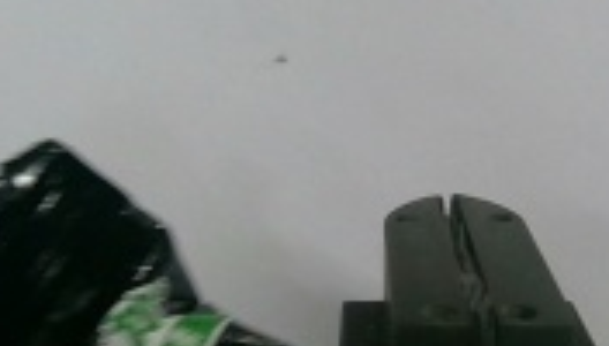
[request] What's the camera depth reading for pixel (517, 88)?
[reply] 15.8 centimeters
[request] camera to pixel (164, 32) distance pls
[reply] 17.0 centimeters
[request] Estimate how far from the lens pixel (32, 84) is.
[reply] 16.6 centimeters
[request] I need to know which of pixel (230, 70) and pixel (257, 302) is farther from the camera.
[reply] pixel (230, 70)
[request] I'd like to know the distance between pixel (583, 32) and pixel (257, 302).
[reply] 9.2 centimeters
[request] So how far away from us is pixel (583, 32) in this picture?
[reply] 16.3 centimeters
